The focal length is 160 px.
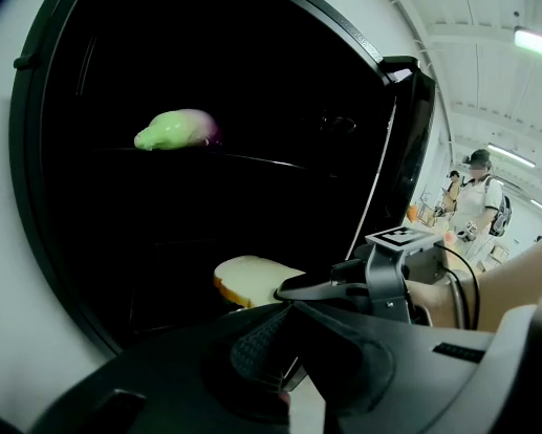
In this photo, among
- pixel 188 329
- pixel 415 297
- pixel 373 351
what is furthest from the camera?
pixel 415 297

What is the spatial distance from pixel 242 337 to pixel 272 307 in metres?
0.035

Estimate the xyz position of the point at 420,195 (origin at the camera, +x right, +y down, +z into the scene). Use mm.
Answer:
(3110, -495, 2472)

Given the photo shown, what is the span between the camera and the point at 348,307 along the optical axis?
0.127 m

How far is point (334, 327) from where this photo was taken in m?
0.064

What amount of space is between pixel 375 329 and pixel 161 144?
0.163 meters

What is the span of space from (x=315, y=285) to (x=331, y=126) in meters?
0.206

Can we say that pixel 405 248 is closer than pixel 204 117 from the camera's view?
Yes

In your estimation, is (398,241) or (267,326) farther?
(398,241)

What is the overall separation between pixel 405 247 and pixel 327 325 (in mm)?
103

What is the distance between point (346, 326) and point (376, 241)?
0.108 metres

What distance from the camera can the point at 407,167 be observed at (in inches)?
6.49

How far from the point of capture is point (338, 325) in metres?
0.065

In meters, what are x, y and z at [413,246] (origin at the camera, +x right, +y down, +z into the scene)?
(0.125, 0.026, 0.106)

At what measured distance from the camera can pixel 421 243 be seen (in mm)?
106

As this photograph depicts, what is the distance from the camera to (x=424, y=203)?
227.6cm

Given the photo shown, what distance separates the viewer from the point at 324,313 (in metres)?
0.080

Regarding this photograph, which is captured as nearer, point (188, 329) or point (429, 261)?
point (188, 329)

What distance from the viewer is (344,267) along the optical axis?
0.147 metres

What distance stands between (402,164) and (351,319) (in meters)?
0.210

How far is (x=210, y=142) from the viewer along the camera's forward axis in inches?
5.95

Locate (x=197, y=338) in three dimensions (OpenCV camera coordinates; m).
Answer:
(-0.036, 0.056, 0.061)

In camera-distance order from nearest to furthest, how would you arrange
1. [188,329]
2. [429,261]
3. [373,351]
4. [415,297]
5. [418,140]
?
[373,351]
[188,329]
[415,297]
[429,261]
[418,140]
